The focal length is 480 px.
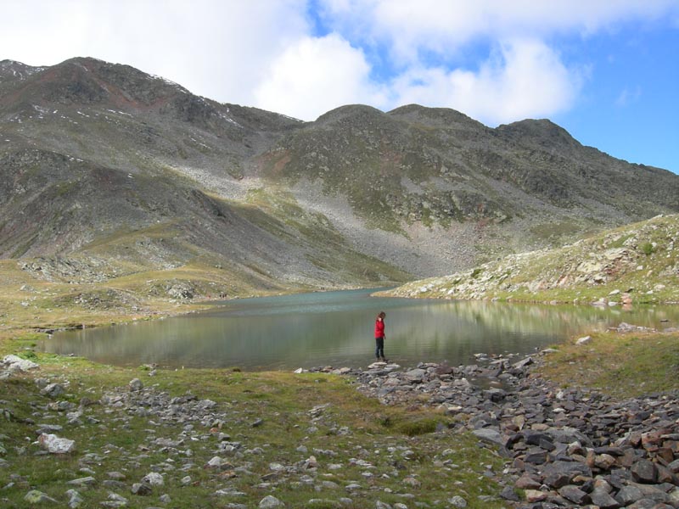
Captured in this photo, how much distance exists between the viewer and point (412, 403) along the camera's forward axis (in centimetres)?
2242

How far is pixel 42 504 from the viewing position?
8922 millimetres

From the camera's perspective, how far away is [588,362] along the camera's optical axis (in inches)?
1033

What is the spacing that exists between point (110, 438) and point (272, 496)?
688 cm

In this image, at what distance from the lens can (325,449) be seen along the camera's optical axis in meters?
15.1

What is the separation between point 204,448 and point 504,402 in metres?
14.1

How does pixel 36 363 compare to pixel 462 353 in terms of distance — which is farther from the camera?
pixel 462 353

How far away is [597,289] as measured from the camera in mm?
61000

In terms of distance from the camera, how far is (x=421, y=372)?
28.9 meters

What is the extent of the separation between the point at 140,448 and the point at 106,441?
3.98ft

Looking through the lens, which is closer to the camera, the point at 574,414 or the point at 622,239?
the point at 574,414

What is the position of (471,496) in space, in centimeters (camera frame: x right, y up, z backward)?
(327, -600, -1185)

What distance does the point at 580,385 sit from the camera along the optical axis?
2295cm

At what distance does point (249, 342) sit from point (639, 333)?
110 ft

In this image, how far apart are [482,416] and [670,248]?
50979 millimetres

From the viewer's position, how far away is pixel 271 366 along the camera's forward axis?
35.6 m

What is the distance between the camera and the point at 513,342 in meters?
39.3

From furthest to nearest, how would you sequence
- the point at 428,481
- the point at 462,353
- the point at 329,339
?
the point at 329,339, the point at 462,353, the point at 428,481

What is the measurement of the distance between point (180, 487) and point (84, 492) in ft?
6.71

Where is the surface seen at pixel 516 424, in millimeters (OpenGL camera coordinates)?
(6606, -6352, -17859)

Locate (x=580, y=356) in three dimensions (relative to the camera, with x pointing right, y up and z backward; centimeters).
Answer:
(1393, -590, -2761)

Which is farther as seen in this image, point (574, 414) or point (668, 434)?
point (574, 414)

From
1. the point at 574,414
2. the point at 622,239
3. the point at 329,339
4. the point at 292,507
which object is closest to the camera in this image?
the point at 292,507
